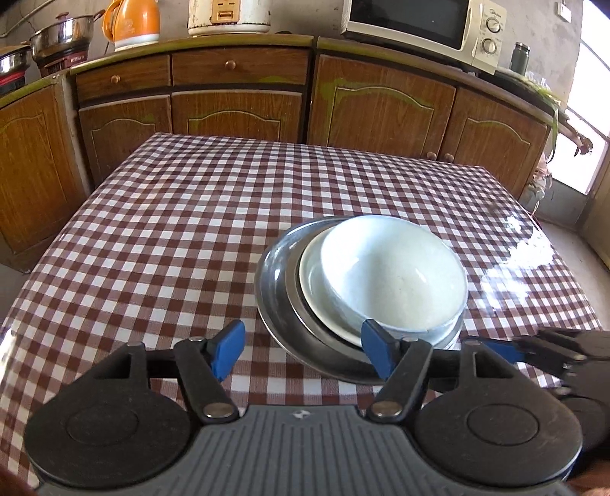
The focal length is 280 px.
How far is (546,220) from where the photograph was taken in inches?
55.85

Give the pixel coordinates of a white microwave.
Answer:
(423, 27)

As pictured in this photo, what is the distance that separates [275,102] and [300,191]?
0.368 metres

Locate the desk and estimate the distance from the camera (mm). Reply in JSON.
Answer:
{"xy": [160, 244], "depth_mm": 314}

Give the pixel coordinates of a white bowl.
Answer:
[396, 282]

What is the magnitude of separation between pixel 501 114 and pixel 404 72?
1.017 feet

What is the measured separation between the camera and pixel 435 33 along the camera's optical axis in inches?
20.06

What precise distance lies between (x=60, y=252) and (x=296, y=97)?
2.007 ft

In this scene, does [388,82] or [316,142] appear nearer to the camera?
[388,82]

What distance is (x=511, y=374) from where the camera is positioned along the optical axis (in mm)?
65

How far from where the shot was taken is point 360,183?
0.464m

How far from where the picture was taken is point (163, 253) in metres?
0.304

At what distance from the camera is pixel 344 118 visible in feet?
2.126

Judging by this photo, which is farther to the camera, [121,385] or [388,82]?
[388,82]

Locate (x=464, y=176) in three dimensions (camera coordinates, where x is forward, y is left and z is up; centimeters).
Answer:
(58.6, -38.7, 19.6)

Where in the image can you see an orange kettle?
(131,23)

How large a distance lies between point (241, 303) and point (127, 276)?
137 mm

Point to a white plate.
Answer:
[316,289]

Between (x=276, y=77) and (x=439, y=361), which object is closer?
(x=439, y=361)

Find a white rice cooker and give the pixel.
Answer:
[228,15]

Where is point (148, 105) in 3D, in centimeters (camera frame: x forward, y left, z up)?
(61.7, 43.1, 42.3)

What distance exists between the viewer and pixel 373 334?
4.82 inches

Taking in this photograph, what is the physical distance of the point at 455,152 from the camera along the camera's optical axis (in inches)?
26.43
